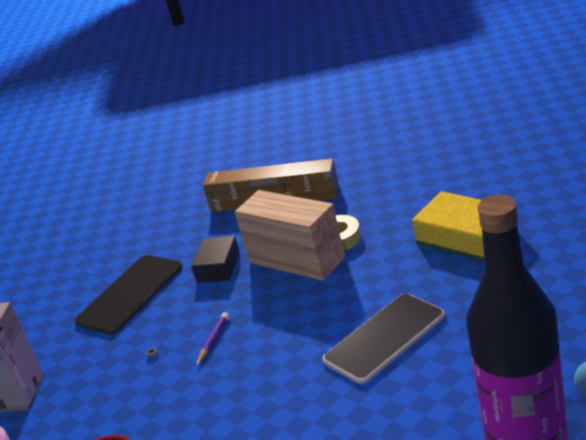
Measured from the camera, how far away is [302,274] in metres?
1.28

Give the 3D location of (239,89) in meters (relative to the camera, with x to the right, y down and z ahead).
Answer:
(-0.099, -0.242, 1.823)

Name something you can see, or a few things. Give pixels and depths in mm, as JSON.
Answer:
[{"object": "block", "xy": [290, 234], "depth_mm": 1248}]

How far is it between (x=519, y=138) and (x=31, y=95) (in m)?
1.05

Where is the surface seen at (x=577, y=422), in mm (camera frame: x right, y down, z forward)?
(282, 200, 973)

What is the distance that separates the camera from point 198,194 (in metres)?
1.52

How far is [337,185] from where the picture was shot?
1438mm

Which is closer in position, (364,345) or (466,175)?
(364,345)

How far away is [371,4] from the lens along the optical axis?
203.8 centimetres

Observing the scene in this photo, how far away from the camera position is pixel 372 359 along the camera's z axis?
1104mm

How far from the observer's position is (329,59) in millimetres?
1849

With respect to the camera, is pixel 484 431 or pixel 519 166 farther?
pixel 519 166

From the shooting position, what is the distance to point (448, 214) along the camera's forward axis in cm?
125.7

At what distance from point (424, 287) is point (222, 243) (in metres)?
0.29

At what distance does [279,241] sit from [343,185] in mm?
218

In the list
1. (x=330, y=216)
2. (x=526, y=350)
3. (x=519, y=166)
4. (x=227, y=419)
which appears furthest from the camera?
(x=519, y=166)

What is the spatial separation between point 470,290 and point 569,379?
7.64 inches

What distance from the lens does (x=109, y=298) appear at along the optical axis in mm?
1322
